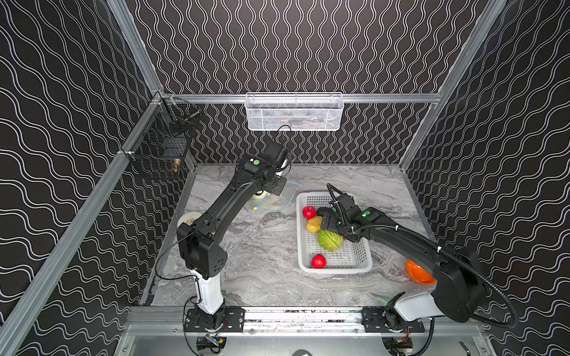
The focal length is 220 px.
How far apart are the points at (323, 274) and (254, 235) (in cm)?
32.8
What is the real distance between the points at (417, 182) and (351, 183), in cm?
34.0
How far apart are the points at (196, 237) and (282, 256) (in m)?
0.453
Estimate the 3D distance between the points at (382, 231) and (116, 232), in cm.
79.5
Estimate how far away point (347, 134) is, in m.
1.128
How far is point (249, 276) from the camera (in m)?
0.858
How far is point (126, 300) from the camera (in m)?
0.769
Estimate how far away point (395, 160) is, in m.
1.252
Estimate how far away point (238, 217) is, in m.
1.026
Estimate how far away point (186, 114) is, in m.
1.026
